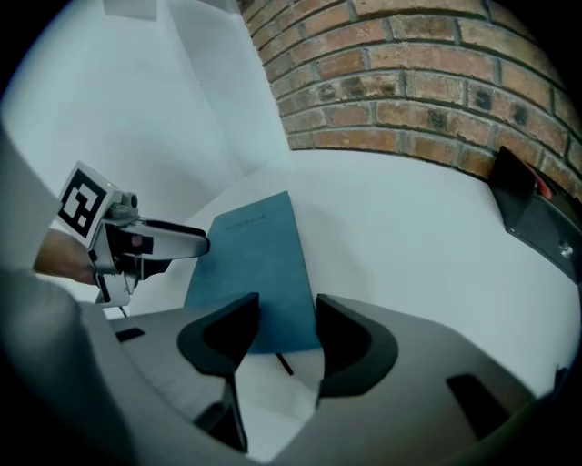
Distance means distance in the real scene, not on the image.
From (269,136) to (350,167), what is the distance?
11.58 inches

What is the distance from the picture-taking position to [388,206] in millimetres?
156

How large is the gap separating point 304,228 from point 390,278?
0.357ft

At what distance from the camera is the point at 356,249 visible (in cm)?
13.1

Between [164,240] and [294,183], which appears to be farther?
[294,183]

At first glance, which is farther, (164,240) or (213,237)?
(213,237)

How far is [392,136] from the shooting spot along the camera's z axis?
220 mm

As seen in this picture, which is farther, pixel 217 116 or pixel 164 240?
pixel 217 116

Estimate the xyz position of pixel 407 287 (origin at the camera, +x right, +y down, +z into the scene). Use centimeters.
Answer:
(10.0, 5.0, 9.1)

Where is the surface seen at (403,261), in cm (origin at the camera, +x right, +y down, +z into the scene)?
(10.7, 3.1, 10.6)

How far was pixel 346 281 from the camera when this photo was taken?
0.372 feet

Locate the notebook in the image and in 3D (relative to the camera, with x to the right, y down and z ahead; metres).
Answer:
[254,264], at (-0.034, 0.035, 0.129)

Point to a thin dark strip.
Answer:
[283,363]

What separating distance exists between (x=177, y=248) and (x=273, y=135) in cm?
43.4

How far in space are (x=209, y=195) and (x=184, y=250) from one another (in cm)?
28.4

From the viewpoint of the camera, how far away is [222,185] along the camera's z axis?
0.377m

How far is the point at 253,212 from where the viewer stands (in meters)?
0.176

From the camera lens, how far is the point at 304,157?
0.358 meters

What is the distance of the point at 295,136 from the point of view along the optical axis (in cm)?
40.2
